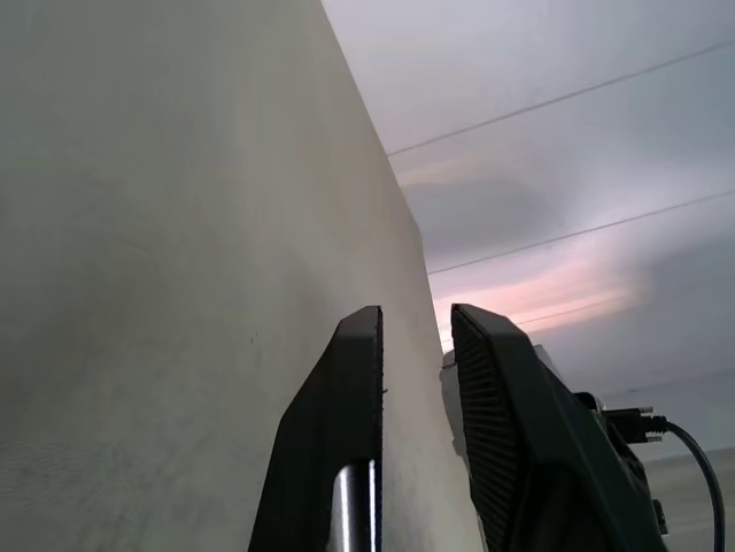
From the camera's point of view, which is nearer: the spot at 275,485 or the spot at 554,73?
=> the spot at 275,485
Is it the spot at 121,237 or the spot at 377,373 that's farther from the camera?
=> the spot at 121,237
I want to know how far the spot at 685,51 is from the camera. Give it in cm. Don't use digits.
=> fifty-seven centimetres
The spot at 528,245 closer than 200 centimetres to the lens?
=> yes
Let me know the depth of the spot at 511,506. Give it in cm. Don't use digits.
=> six centimetres
